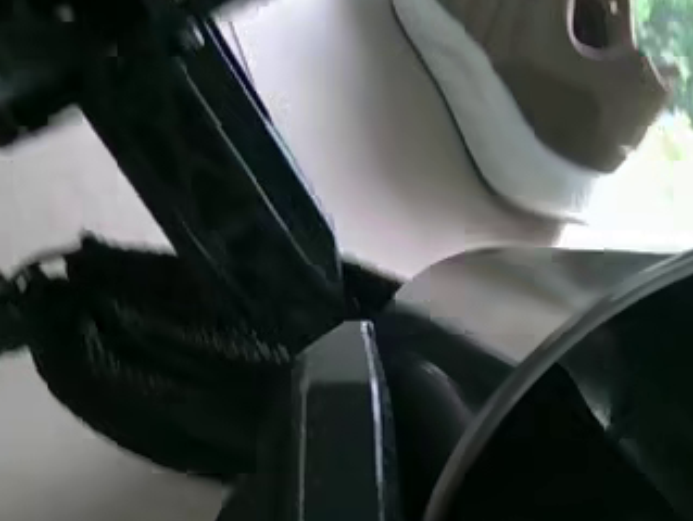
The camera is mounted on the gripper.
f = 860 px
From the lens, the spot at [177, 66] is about 0.149 m away.
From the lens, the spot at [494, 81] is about 0.488 m away.
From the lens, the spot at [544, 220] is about 0.477 m away.
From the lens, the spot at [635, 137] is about 0.453 m away.
